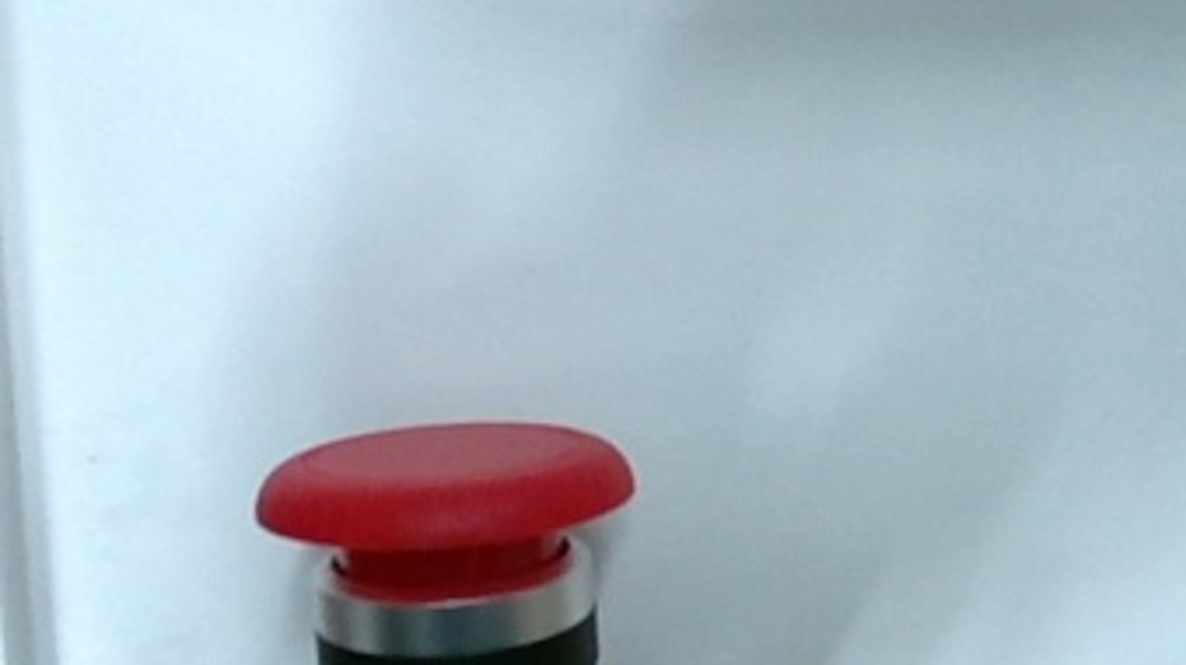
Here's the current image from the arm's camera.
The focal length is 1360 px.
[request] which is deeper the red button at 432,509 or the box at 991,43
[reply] The box, it's more distant.
